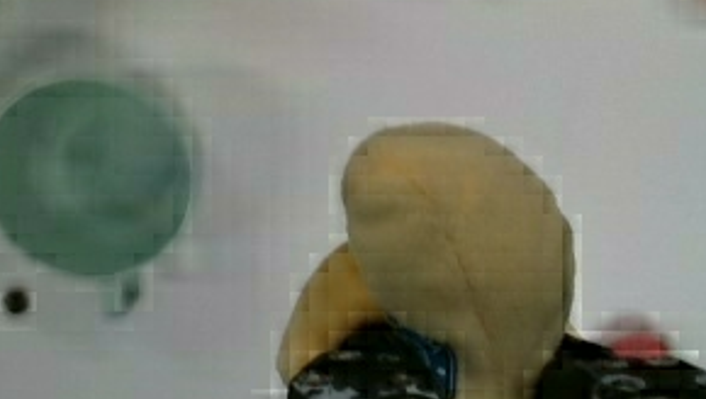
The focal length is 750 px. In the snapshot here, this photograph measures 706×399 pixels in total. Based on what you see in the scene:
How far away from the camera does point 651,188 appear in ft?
1.727

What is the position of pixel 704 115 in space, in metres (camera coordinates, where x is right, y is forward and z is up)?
(0.243, 0.536, 0.058)

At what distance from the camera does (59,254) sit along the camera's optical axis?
0.498 m

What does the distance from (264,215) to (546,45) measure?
0.229m

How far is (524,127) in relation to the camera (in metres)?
0.524

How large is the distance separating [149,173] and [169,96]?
0.055 meters

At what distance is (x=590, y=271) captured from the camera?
20.43 inches

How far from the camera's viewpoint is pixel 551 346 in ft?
0.539

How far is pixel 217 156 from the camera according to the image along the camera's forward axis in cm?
51.4

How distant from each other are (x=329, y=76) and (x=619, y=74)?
20.1cm

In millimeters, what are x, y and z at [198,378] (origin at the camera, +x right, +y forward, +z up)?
(-104, 498, -120)

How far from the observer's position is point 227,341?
0.502 meters

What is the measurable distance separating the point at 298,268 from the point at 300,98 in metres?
0.117

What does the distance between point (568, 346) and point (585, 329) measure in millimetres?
389

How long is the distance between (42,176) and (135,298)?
0.105 m

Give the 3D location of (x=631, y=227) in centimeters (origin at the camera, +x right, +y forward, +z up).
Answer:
(18.8, 52.2, -1.9)

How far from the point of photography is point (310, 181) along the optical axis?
1.691 ft

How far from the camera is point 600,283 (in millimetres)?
518
